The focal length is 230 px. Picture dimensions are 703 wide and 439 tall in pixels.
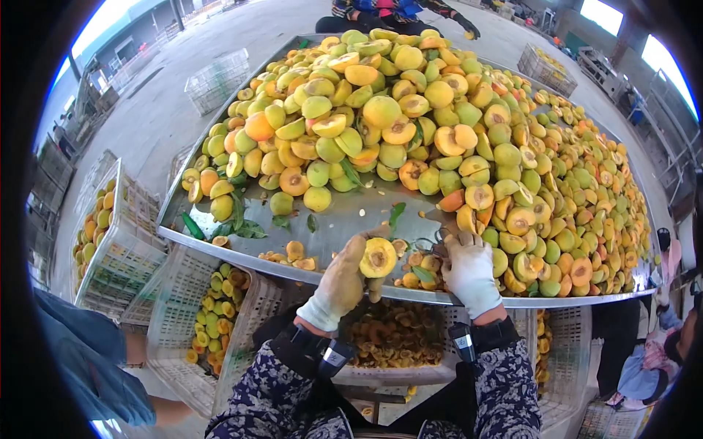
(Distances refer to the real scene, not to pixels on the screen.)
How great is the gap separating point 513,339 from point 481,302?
88 mm

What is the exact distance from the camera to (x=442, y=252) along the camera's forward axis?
0.403m

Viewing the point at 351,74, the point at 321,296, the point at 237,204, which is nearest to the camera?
the point at 321,296

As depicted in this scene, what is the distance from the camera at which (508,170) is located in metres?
0.406

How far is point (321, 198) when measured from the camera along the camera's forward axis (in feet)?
1.479

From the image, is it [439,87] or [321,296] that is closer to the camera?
[321,296]

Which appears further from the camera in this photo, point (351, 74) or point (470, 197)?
point (470, 197)

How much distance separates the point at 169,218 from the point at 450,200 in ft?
2.346

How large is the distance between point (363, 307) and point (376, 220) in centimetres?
35.0

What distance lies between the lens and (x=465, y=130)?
1.270 feet

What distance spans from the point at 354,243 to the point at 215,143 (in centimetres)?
49.0

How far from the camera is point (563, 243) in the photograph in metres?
0.419

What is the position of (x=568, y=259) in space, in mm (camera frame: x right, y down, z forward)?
(510, 95, 403)

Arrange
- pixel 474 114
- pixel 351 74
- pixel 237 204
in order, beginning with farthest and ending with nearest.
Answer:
pixel 237 204 → pixel 474 114 → pixel 351 74

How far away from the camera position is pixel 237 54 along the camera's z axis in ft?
4.111

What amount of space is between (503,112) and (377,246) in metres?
0.418

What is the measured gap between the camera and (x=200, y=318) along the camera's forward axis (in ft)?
2.069

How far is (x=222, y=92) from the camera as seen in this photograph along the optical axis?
3.828ft

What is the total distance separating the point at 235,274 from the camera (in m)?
0.721

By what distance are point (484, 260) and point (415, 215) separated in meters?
0.181

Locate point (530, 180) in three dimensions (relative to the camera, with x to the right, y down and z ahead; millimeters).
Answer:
(372, -96, 419)

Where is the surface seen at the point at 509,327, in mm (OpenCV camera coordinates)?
(221, 167, 278)

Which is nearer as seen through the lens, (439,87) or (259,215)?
(439,87)
